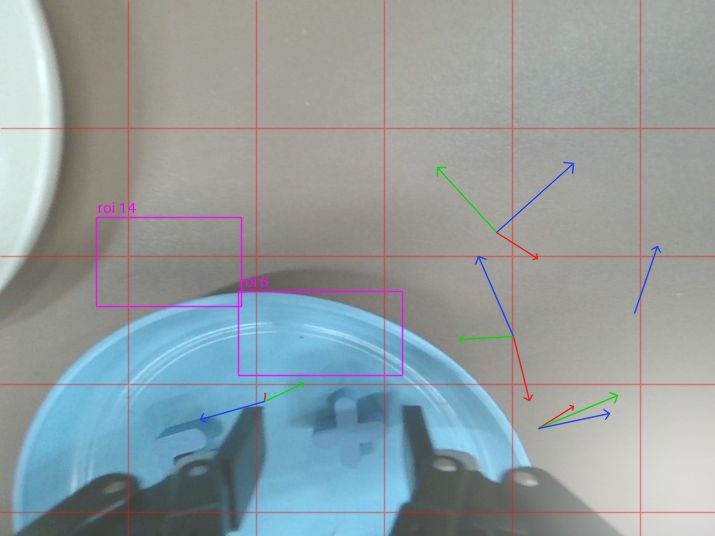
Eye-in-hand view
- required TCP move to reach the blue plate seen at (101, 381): 0.09 m to the left, then 0.02 m up, then 0.00 m forward
